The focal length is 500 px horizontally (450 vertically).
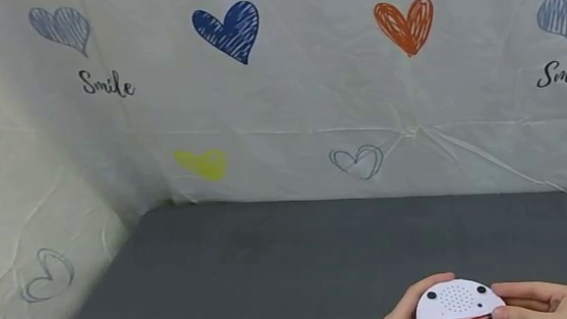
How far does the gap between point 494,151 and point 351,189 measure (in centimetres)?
23.6

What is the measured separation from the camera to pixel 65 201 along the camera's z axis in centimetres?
78.6

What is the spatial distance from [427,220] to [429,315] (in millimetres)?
304

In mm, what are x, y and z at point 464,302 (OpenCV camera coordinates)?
(170, 154, 458)

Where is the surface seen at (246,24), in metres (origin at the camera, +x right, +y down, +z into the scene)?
(-0.040, -0.177, 0.634)

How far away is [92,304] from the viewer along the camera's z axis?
0.760 meters

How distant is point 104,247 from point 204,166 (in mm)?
184

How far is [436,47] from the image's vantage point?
60.3 centimetres

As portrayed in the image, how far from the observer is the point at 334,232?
77.0 centimetres

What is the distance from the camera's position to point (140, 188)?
0.904 m

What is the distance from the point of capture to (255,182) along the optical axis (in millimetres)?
829

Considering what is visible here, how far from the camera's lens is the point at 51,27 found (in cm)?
72.3

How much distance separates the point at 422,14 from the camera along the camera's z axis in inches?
22.96

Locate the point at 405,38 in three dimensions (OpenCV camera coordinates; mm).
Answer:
(145, -164, 597)

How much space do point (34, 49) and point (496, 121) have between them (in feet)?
1.947

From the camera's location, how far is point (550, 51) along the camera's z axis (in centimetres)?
57.2
